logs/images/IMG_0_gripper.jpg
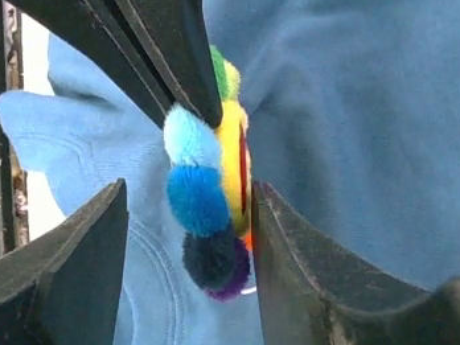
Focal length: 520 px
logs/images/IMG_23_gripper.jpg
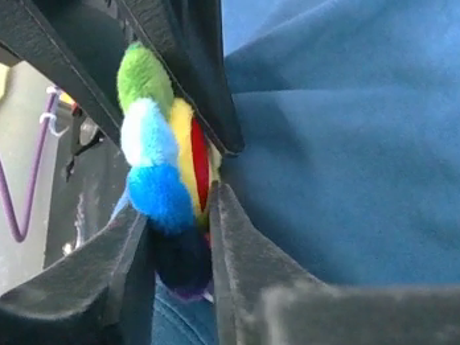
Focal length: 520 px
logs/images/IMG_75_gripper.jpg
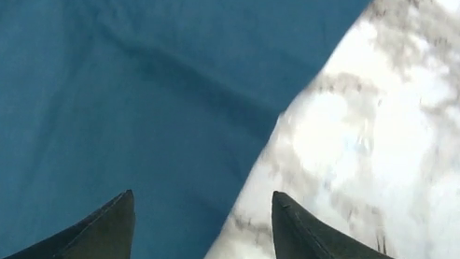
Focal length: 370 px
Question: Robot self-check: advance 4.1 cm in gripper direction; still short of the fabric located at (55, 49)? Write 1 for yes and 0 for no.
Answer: 1

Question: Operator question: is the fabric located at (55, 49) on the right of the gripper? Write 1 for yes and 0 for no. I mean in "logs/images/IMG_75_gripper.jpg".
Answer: 0

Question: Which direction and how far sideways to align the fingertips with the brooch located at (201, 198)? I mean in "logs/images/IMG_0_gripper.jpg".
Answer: Right 0.4 cm

